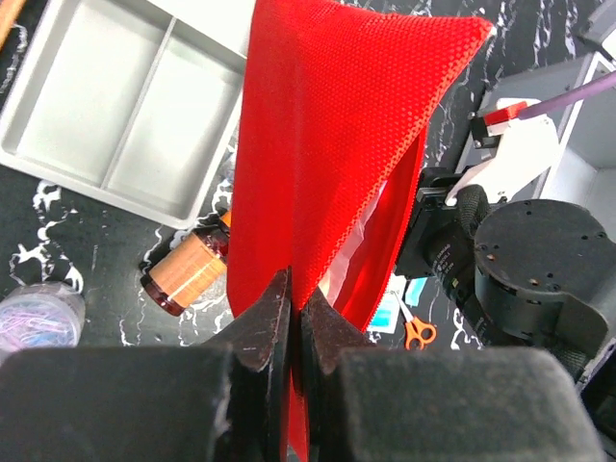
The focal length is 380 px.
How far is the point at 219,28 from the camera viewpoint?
1.053 ft

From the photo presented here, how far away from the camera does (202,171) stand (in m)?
0.323

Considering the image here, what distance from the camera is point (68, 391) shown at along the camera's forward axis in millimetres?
31

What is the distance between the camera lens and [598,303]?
0.155m

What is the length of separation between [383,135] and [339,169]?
1.4 centimetres

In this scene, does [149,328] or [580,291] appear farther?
[149,328]

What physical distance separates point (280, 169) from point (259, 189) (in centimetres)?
2.2

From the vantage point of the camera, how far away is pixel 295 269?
0.355ft

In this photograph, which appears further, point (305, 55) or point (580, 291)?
point (580, 291)

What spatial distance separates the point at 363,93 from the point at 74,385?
0.083 m

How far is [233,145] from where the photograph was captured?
1.123 feet

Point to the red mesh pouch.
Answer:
(332, 144)

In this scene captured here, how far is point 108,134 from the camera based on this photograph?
30.1 centimetres

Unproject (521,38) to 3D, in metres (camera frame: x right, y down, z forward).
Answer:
(0.268, -0.238, 0.453)

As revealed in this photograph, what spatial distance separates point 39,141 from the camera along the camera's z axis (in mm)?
284

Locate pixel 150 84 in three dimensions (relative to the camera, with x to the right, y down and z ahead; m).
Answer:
(-0.122, -0.121, 0.304)

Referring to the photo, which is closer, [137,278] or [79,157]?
[79,157]

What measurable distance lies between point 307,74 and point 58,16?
250 millimetres
